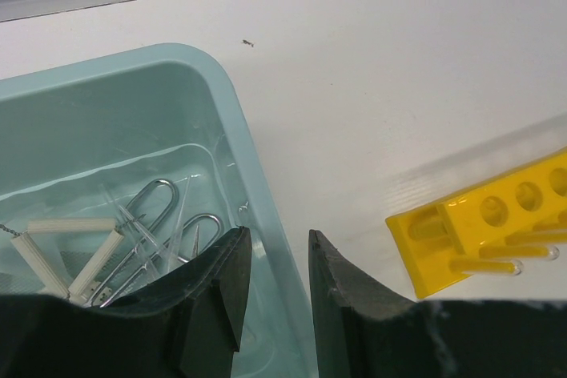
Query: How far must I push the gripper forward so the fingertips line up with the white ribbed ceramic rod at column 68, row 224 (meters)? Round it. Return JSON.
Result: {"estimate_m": 0.06}
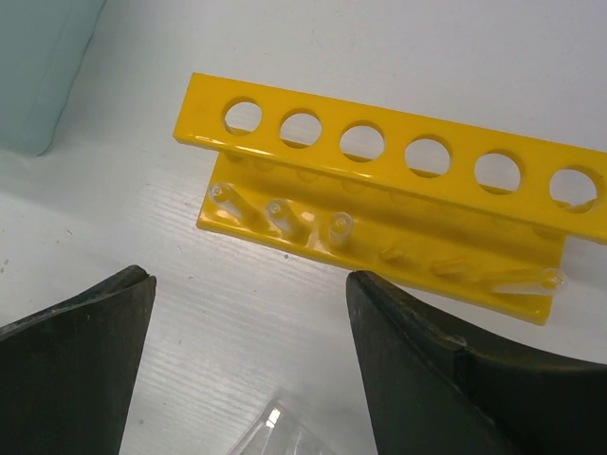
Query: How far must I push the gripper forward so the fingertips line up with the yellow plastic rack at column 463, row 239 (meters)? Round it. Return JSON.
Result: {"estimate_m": 0.08}
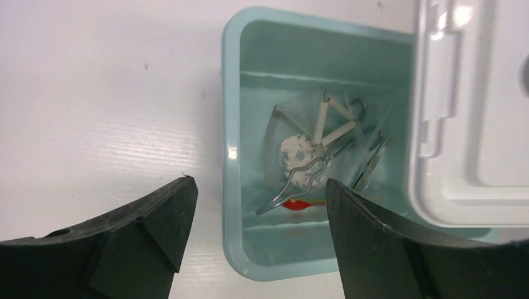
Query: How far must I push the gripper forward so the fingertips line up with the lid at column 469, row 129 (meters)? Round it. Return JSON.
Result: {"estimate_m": 0.04}
